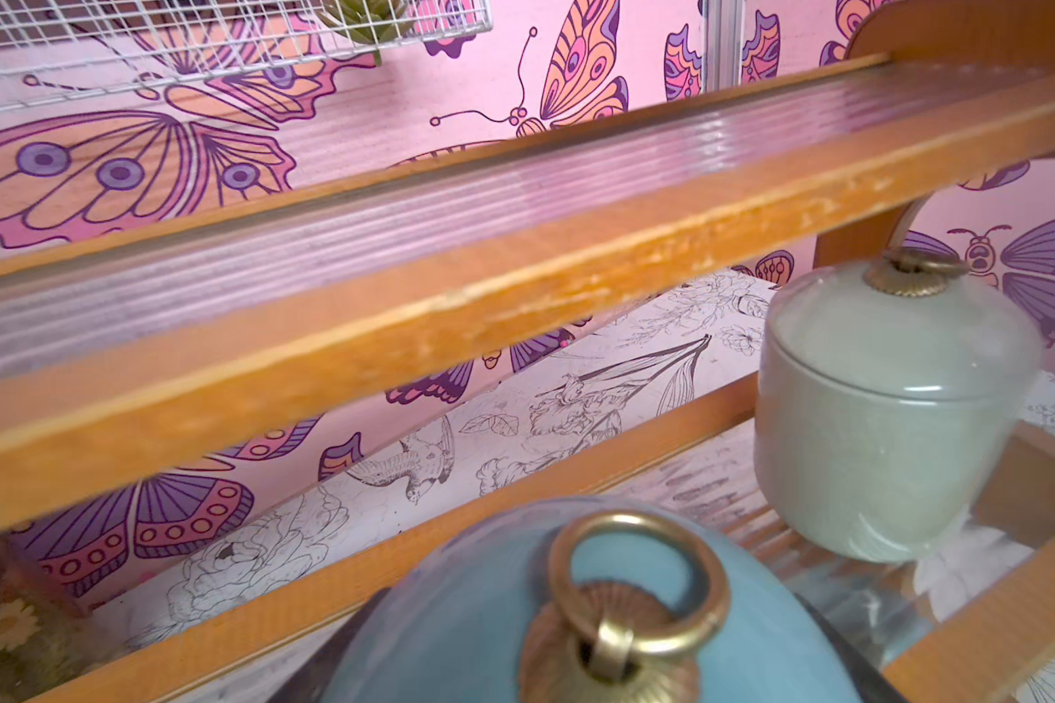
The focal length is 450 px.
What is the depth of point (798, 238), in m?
0.072
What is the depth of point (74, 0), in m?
0.285
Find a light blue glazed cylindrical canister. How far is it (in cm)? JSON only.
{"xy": [407, 670], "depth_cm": 6.3}
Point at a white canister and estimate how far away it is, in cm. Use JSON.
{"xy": [899, 349], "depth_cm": 12.9}
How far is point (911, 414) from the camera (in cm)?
12.6
